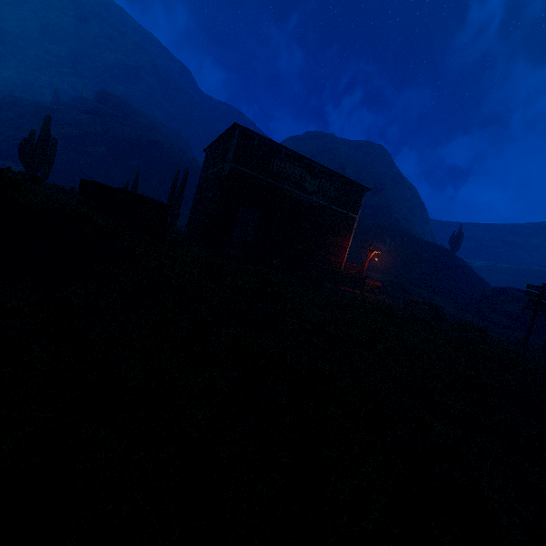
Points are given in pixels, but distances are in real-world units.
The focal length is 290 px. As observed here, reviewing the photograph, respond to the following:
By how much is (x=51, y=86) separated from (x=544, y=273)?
10879cm

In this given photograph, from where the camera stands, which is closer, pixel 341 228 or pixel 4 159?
pixel 341 228

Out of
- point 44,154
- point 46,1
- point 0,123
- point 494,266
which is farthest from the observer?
point 46,1

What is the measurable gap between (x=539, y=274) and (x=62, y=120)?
8518 centimetres

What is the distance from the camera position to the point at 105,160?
129ft

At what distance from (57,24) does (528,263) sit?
13721cm

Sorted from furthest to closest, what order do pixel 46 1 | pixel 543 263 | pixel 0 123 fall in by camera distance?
pixel 46 1 → pixel 543 263 → pixel 0 123

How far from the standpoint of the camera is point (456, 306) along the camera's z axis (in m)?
28.2

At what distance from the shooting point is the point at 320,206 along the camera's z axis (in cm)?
1919

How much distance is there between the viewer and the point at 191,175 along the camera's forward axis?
147ft

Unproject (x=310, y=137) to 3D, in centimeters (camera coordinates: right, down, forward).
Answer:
(853, -3056, 6444)

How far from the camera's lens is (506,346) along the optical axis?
12.6 m

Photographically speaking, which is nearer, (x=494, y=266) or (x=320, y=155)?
(x=320, y=155)

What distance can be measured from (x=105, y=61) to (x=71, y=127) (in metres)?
52.9

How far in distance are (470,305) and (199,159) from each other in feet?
219

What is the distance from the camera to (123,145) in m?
41.4

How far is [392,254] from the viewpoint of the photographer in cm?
3444

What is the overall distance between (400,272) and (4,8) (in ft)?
360

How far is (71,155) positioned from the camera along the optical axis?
1511 inches

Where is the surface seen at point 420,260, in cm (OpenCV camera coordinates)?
(1748, -150, 3381)

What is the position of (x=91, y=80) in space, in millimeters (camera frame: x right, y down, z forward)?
(-42832, -45821, 68309)

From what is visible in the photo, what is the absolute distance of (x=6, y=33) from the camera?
6537cm
